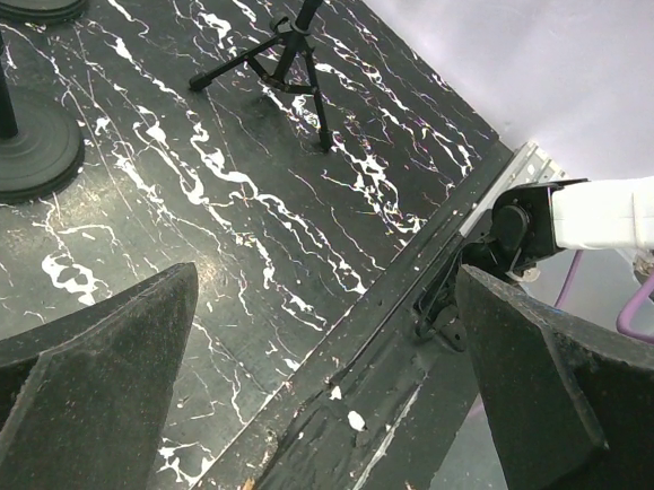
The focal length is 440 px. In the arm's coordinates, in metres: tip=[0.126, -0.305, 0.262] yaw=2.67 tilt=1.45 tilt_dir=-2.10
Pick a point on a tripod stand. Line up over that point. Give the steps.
Tripod stand: pixel (293, 35)
Going straight down, the gripper lands at: (193, 399)
Gap right in the image ≈ 0.025 m
Gap up in the image ≈ 0.328 m
Image right, in the arm's axes = (cos(yaw), sin(yaw)) = (cos(2.67), sin(2.67)) = (-0.891, 0.454)
Image up, in the arm's axes = (-sin(yaw), cos(yaw)) = (-0.454, -0.891)
Move = gap right × image right + gap up × image up = 0.025 × (-0.891, 0.454) + 0.328 × (-0.454, -0.891) = (-0.171, -0.281) m
New position = tip + move = (0.126, -0.305) + (-0.171, -0.281) = (-0.045, -0.586) m
Length of the move = √((-0.171)² + (-0.281)²) = 0.329 m
Lined up before the move (within 0.02 m)? 0.329 ≥ 0.02, so no
